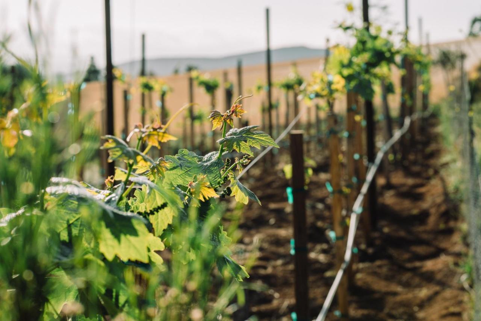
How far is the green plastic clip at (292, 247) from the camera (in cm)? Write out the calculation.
Edge pixels: (292, 238), (292, 255)
Physical size ≈ 8.8 cm
Size in the image = 255 − 238 = 17 px
Focal length ≈ 490 px
Distance = focal length × physical size ÷ size in the image = 490 × 8.8 ÷ 17 = 253.6 cm
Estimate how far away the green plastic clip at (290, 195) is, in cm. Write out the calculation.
Edge pixels: (289, 186), (290, 204)
Physical size ≈ 9.6 cm
Size in the image = √((290 − 289)² + (204 − 186)²) = 18 px
Distance = focal length × physical size ÷ size in the image = 490 × 9.6 ÷ 18 = 261.3 cm
